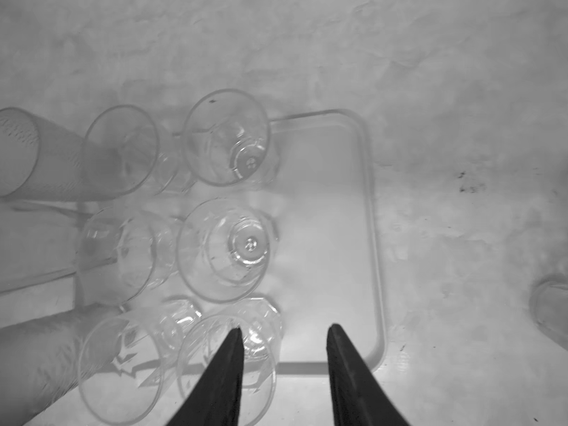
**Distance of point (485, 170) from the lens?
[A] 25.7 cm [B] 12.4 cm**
[A]

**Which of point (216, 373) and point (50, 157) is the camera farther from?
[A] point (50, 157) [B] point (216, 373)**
[A]

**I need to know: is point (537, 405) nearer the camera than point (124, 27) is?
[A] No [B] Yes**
[B]

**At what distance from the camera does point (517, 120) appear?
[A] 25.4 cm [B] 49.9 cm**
[A]

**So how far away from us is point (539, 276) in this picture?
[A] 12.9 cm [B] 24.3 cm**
[B]

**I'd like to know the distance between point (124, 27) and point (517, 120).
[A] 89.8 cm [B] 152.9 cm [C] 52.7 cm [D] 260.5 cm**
[C]

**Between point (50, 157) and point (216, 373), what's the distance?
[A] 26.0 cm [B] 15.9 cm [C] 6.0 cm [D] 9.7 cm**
[A]

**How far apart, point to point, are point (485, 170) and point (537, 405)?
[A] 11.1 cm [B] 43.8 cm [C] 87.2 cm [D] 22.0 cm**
[D]

